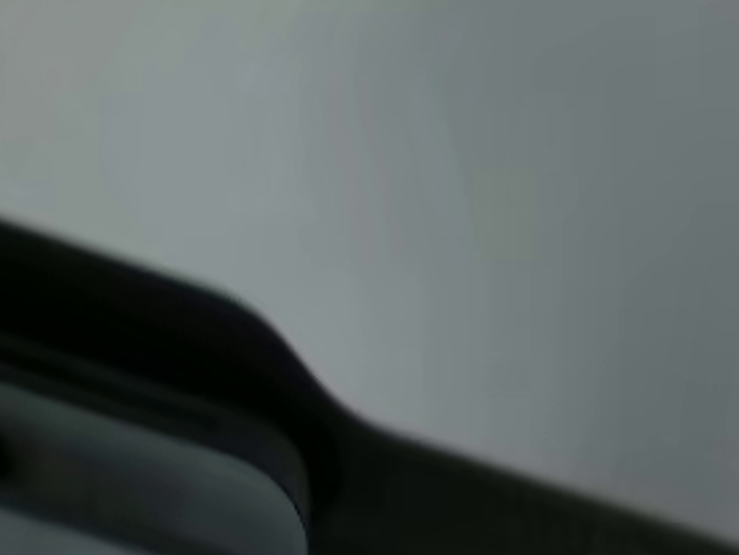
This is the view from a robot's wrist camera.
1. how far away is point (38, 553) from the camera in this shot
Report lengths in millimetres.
740 mm or so.
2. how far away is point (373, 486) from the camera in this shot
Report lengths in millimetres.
1245 mm or so.
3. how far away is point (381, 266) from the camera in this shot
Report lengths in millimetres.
469 mm or so.
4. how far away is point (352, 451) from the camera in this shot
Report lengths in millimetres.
1241 mm or so.
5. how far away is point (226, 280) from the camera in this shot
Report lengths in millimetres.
469 mm or so.
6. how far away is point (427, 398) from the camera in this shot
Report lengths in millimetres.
478 mm or so.
